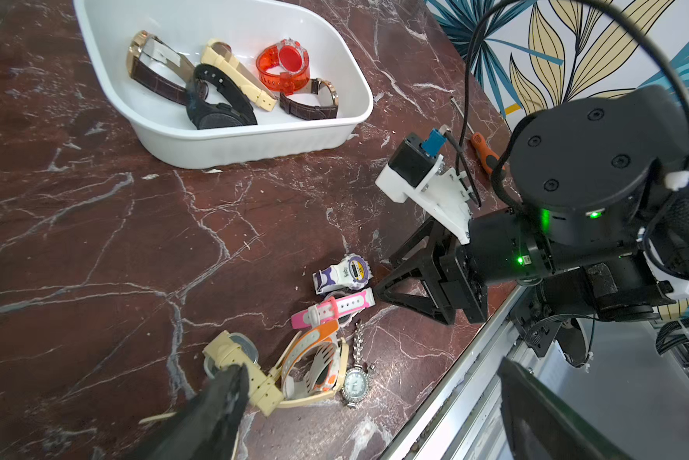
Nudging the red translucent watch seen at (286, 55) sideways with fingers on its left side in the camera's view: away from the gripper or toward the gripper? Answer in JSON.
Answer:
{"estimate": "toward the gripper"}
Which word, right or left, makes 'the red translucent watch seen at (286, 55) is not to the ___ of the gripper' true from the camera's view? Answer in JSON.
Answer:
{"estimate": "right"}
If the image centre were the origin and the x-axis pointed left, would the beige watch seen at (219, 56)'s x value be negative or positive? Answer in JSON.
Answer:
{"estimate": "positive"}
